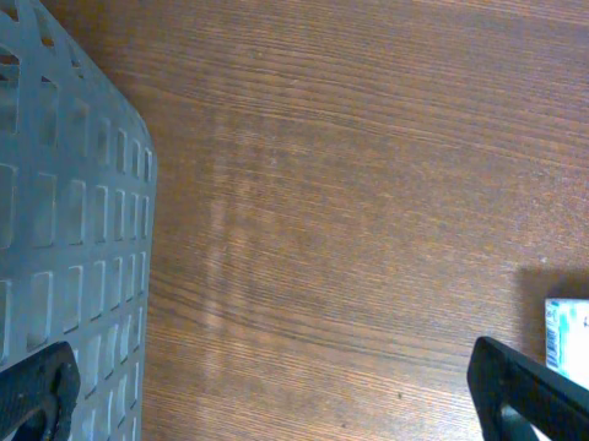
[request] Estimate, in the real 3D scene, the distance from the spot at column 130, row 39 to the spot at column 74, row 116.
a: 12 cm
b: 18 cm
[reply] b
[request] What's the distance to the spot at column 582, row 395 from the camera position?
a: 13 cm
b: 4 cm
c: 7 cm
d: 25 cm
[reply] c
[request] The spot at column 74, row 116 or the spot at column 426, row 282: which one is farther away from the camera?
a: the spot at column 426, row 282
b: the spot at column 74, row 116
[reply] a
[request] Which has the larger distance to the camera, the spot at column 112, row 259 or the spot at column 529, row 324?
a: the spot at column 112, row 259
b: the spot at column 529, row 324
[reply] b
